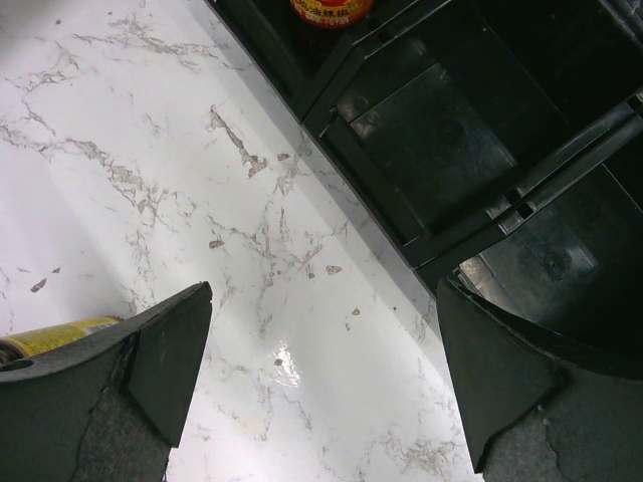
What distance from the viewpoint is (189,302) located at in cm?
12.6

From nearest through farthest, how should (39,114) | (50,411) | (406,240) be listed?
(50,411)
(406,240)
(39,114)

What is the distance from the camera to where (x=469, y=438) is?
11.7cm

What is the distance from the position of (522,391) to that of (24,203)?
13.12 inches

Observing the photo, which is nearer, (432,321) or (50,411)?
(50,411)

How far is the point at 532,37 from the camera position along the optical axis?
0.898 ft

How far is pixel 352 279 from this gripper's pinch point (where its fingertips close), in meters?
0.132

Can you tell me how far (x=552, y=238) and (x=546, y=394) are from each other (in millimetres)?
242

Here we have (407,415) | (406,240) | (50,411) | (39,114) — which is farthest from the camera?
(39,114)

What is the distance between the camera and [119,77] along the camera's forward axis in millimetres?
294

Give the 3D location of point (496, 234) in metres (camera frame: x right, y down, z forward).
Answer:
(0.090, -0.004, 0.208)

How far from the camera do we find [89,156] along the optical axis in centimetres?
28.7

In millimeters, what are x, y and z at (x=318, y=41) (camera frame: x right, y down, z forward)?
(-6, -136, 266)

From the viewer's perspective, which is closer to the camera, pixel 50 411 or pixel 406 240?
pixel 50 411

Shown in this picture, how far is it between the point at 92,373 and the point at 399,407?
0.234m

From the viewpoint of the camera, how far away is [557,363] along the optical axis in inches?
2.89

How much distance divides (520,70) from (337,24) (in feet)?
0.490

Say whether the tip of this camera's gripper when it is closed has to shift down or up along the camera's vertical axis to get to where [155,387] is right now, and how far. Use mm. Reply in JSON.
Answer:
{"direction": "down", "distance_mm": 19}

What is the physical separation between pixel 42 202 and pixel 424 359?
0.970ft

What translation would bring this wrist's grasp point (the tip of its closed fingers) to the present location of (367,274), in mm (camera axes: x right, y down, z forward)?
(30, 4, 131)

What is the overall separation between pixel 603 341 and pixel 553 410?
226 mm

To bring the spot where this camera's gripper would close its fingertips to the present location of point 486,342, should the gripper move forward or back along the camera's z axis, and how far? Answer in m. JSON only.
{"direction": "back", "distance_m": 0.046}

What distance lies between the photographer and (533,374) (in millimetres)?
80

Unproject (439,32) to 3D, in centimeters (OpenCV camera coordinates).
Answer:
(7.1, -13.3, 24.7)

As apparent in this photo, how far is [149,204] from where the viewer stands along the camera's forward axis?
0.930 ft

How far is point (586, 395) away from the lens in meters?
0.064
